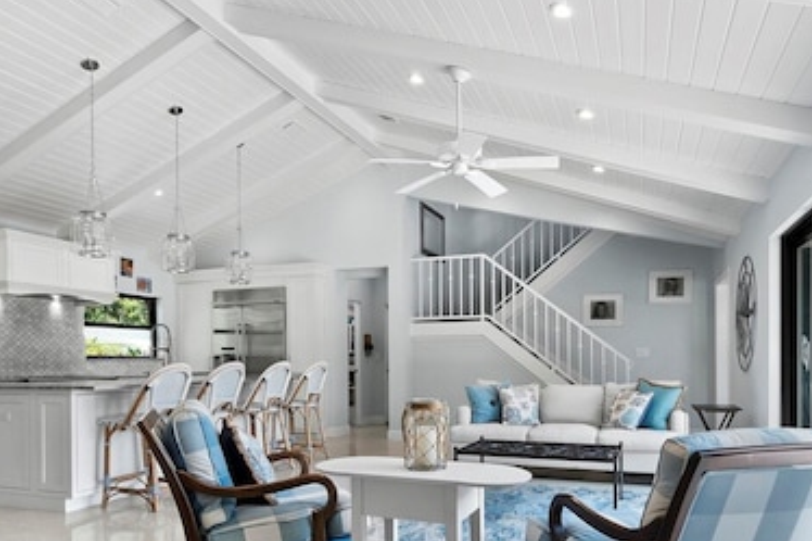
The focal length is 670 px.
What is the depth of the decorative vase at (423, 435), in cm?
273.0
